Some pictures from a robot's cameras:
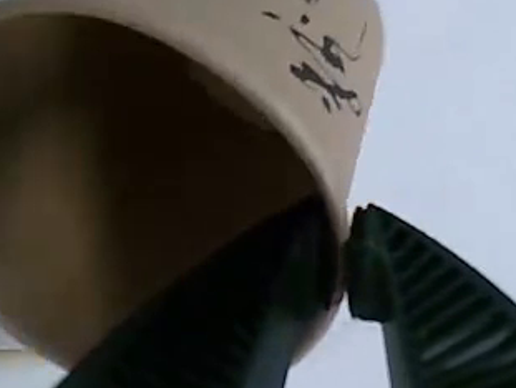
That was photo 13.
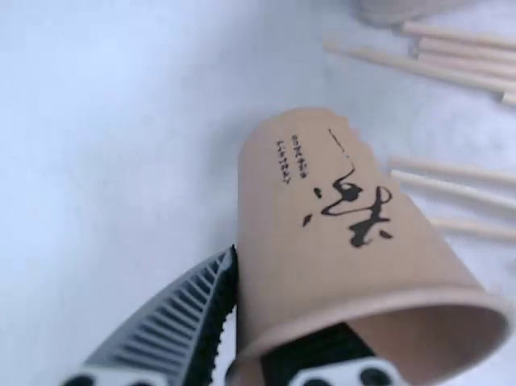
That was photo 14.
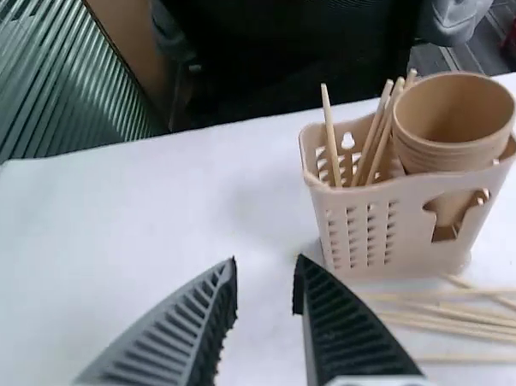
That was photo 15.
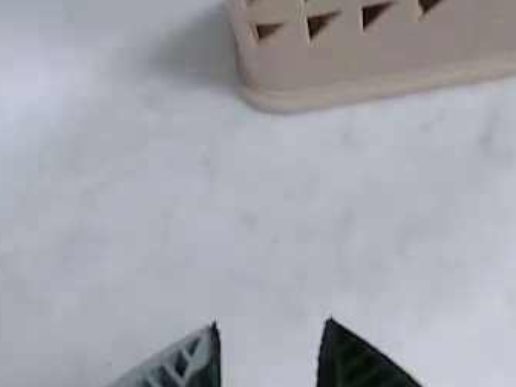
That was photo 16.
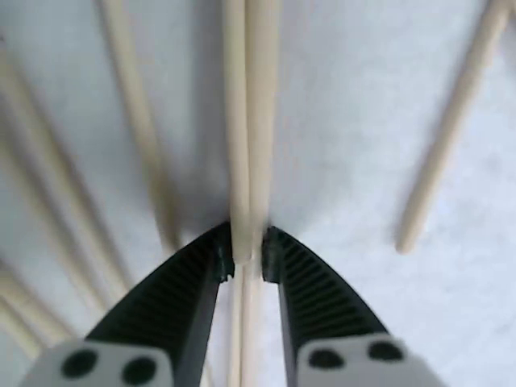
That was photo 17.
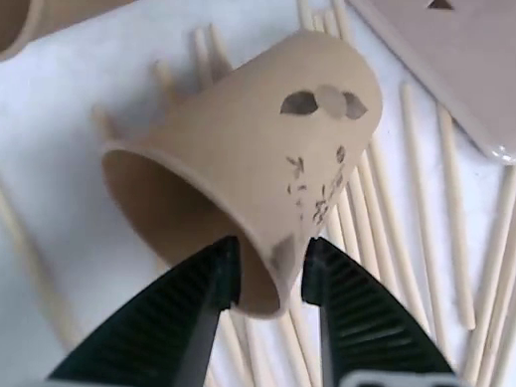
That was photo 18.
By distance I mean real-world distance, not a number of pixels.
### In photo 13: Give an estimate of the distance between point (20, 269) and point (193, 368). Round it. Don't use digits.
six centimetres

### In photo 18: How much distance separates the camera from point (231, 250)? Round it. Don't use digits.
thirteen centimetres

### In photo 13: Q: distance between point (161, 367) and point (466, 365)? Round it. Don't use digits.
four centimetres

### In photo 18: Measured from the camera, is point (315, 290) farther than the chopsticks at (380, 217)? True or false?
false

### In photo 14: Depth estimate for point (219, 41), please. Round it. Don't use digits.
twenty-one centimetres

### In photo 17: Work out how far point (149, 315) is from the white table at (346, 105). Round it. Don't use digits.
eight centimetres

